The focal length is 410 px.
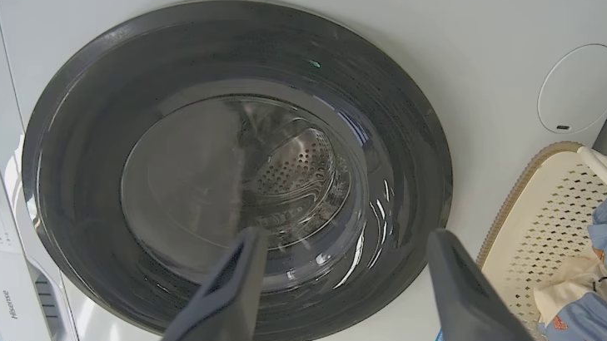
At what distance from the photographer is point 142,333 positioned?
0.59 m

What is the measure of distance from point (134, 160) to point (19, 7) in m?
0.18

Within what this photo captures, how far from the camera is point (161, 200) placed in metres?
0.52

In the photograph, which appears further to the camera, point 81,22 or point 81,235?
point 81,235

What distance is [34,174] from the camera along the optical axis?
433mm

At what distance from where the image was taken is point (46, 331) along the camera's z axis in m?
0.58

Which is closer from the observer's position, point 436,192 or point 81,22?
point 81,22

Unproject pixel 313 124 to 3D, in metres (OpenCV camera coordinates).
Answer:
(0.012, -0.054, 0.486)

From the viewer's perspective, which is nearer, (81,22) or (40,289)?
(81,22)

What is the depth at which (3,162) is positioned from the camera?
45.7cm

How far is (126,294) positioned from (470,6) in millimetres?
518

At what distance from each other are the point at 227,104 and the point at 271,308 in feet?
0.94

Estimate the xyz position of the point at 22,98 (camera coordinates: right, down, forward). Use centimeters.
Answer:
(-27.6, -7.1, 42.1)

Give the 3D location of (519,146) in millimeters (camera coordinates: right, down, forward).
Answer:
(269, -30, 493)

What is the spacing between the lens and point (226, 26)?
1.164 feet

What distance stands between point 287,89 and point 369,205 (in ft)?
0.57

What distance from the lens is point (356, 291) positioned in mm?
546

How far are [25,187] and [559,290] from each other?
0.60 metres

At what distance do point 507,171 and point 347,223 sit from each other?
217 mm

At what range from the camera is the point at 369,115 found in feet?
1.38

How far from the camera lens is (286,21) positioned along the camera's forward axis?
0.36 metres
